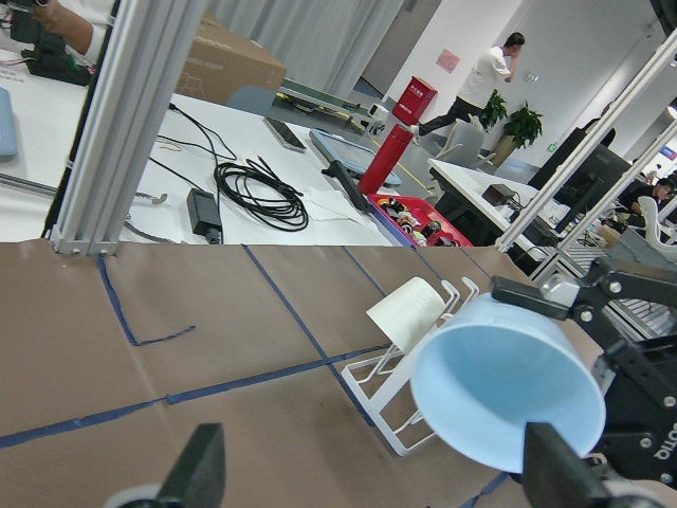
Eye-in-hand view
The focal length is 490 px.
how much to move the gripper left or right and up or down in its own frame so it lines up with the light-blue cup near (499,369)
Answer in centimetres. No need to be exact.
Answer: right by 8 and down by 3
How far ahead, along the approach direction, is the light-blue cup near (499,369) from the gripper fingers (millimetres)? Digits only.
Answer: 141
